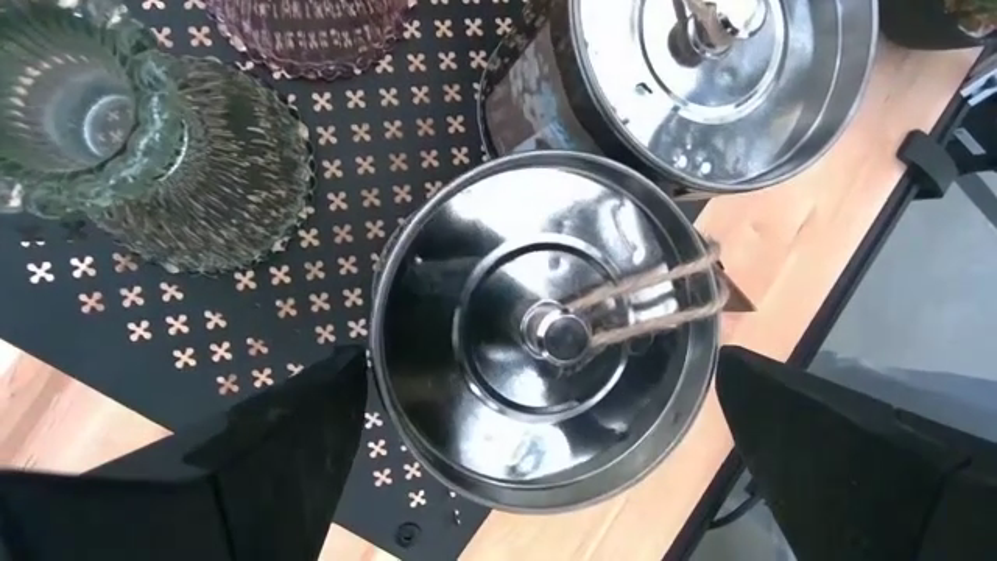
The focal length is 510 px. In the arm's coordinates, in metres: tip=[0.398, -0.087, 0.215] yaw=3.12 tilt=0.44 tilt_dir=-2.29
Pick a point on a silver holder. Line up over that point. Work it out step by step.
Silver holder: at (542, 331)
Spot straight below the gripper: (542, 370)
Gap right in the picture ≈ -0.001 m
Gap up in the picture ≈ 0.010 m
Picture right, in the arm's axes = (cos(yaw), sin(yaw)) = (cos(3.12), sin(3.12)) = (-1.000, 0.022)
Picture up, in the arm's axes = (-sin(yaw), cos(yaw)) = (-0.022, -1.000)
Move = gap right × picture right + gap up × picture up = -0.001 × (-1.000, 0.022) + 0.010 × (-0.022, -1.000) = (0.001, -0.010) m
Goal = tip + move = (0.398, -0.087) + (0.001, -0.010) = (0.399, -0.097) m
Distance to move = √(0.001² + (-0.010)²) = 0.010 m
Lined up before the move (within 0.02 m)? 0.010 < 0.02, so yes
